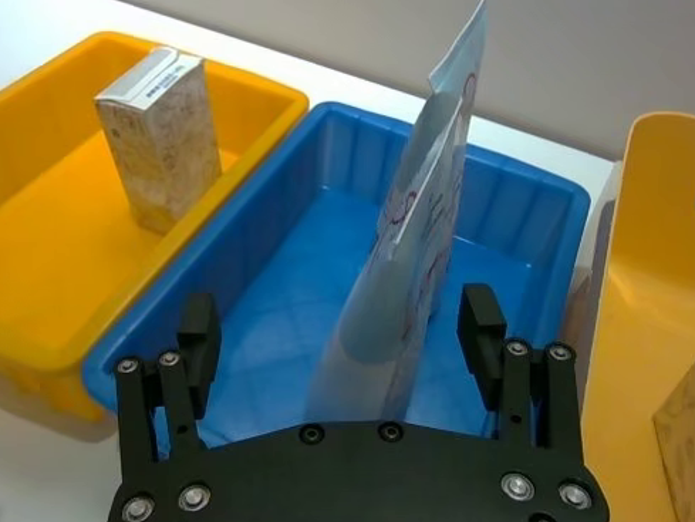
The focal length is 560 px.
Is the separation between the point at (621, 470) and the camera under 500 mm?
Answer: Yes.
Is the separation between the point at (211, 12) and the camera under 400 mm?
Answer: No.
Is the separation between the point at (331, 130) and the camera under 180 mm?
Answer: No.
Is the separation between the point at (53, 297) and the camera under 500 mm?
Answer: Yes.
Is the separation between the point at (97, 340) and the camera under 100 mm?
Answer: No.
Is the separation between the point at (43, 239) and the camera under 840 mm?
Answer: Yes.
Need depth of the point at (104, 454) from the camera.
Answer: ~271 mm.
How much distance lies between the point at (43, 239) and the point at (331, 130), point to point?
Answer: ~200 mm.
